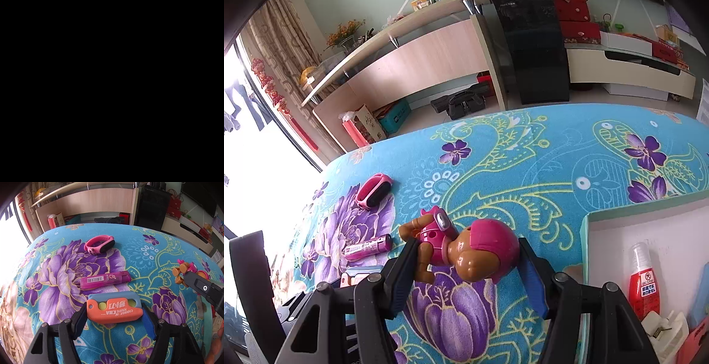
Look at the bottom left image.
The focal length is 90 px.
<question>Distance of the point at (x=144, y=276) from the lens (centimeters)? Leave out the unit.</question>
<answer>14.5</answer>
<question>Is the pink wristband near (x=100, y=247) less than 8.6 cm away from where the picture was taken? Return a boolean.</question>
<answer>False</answer>
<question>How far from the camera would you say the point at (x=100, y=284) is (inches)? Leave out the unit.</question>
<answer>5.2</answer>
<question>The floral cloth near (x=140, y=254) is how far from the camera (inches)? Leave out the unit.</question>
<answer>6.7</answer>
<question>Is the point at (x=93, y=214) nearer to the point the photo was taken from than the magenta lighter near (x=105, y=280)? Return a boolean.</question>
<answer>False</answer>
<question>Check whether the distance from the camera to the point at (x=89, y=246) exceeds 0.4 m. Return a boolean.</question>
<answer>False</answer>
